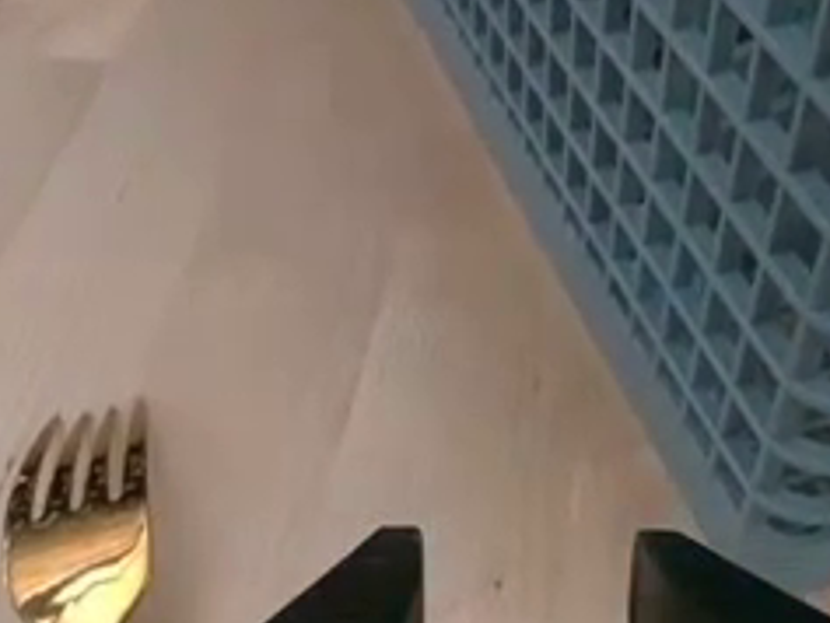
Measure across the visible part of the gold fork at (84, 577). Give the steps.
Actual size: about 2.5 cm
Endpoints: (5, 577), (145, 577)
Apparent size = 145 - 5 = 140 px
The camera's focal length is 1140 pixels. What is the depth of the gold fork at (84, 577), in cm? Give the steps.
Distance = focal length * actual size / apparent size = 1140 * 2.5 / 140 = 20.4 cm
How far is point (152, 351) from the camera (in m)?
0.252
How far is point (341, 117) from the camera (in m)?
0.299
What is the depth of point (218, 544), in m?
0.222
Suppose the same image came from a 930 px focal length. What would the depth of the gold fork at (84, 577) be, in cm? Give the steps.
Distance = focal length * actual size / apparent size = 930 * 2.5 / 140 = 16.6 cm
